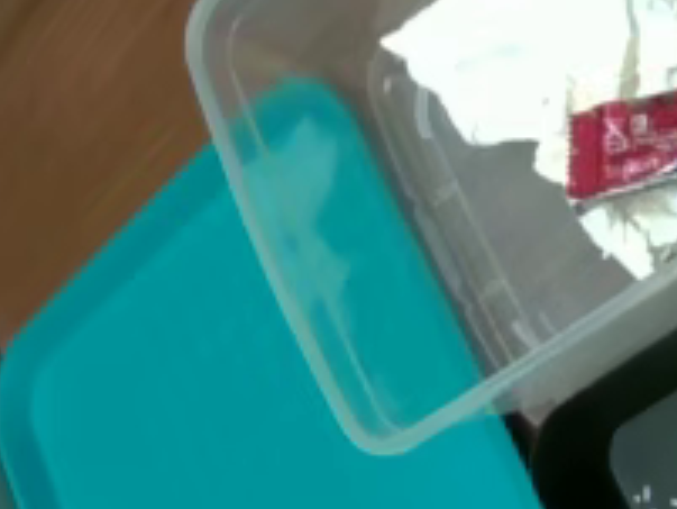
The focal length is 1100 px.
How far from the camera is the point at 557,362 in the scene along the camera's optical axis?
33.5 centimetres

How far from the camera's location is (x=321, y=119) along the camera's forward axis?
470mm

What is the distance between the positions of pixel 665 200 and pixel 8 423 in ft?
1.387

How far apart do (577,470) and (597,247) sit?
0.086 m

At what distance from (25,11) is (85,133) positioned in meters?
0.093

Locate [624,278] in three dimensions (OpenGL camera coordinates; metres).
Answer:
(0.108, -0.008, -0.403)

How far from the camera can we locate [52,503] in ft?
2.064

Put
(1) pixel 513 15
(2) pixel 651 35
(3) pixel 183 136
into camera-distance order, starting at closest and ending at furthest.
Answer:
(2) pixel 651 35, (1) pixel 513 15, (3) pixel 183 136

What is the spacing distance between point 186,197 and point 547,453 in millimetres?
237

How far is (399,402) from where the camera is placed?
37.3cm

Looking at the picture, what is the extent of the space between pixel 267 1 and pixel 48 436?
1.060 ft

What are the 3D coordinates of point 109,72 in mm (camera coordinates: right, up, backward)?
(-117, 95, -626)

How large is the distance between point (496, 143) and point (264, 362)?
0.162 metres

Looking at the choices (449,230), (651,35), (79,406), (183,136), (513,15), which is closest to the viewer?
(651,35)

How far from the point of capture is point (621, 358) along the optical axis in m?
0.369

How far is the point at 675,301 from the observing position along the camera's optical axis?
1.076 feet

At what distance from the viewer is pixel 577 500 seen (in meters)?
0.400

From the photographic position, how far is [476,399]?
327 millimetres

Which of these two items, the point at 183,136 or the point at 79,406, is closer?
the point at 183,136

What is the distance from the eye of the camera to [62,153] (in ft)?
2.131

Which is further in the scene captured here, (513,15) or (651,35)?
(513,15)

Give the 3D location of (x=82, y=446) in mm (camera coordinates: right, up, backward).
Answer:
(-134, -104, -619)
